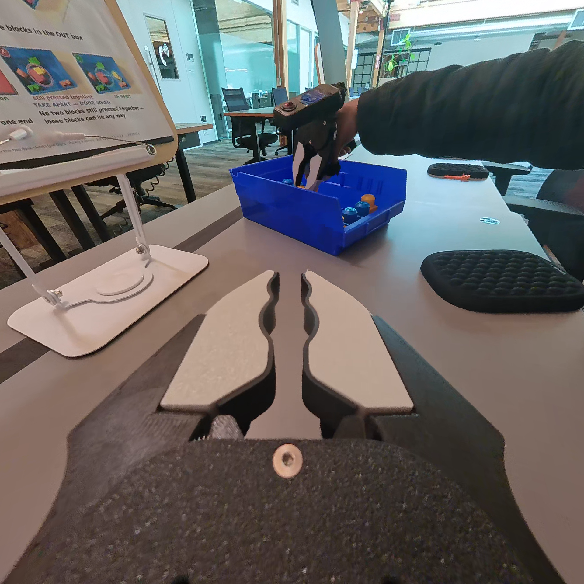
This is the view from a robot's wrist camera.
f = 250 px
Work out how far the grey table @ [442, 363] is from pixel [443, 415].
22.7 cm
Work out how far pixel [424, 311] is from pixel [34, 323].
49.1 cm
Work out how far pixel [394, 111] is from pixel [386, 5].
695.5 cm
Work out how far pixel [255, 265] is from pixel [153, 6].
641.1 cm
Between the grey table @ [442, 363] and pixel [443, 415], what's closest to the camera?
pixel [443, 415]
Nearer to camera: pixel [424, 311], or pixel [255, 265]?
pixel [424, 311]
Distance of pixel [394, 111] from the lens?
39.0 cm
